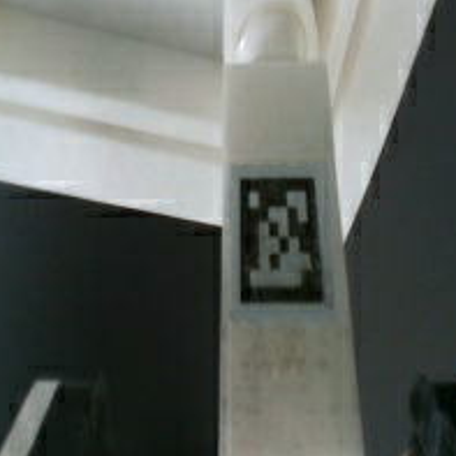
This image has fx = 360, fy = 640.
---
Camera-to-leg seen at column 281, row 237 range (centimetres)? 9.3
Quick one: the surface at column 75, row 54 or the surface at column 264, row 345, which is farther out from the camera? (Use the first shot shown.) surface at column 75, row 54
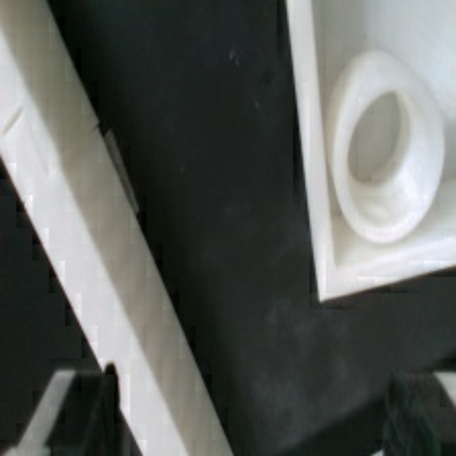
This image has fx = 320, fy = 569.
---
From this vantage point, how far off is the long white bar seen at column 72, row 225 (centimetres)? 12.6
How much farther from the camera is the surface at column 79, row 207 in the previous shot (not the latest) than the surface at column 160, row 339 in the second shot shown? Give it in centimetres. 5.6
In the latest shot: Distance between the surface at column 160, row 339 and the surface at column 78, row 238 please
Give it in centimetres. 4.0
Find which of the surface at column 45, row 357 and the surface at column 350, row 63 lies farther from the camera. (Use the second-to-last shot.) surface at column 45, row 357
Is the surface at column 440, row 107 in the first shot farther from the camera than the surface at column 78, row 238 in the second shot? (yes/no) Yes
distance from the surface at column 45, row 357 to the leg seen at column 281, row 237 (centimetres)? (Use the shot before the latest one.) 21.9
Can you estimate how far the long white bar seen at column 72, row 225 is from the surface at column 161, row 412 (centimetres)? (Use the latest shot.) 5.8
